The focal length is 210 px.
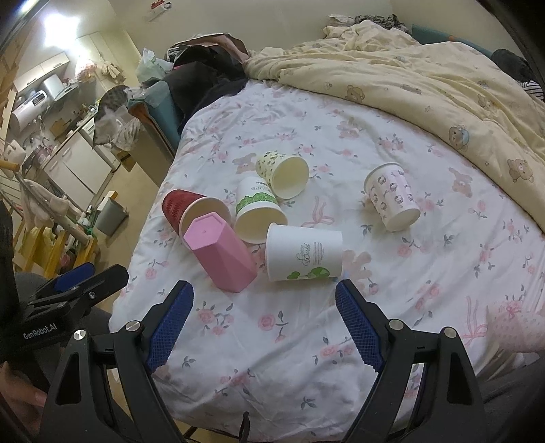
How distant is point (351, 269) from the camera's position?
0.786ft

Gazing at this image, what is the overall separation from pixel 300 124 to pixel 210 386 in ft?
1.77

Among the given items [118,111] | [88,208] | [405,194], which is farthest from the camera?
[88,208]

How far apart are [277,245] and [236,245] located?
0.05 m

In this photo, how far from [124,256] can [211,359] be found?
1.26 metres

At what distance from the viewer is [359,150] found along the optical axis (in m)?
0.36

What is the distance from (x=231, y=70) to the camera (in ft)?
3.08

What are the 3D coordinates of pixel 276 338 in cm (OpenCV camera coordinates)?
(1.4, 12.8, 21.7)

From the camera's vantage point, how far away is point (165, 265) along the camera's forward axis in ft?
1.05

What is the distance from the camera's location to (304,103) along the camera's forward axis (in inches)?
20.75

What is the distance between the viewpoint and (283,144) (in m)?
0.43

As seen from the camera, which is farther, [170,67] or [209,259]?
[170,67]

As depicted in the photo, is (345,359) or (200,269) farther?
(200,269)

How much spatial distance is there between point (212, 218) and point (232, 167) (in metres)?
0.23

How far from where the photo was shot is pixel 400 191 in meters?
0.22

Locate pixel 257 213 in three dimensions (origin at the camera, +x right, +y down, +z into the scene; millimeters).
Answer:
(-8, -17, 263)

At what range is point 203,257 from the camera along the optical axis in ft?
0.73

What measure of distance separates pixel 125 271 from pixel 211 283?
0.525 feet

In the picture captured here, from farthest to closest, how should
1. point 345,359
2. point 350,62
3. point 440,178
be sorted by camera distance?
point 350,62, point 440,178, point 345,359

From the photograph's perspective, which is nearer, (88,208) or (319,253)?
(319,253)

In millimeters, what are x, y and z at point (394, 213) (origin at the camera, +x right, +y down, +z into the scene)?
(157, -17, 216)

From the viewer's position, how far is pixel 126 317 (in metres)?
0.26

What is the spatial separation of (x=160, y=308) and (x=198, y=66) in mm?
1090
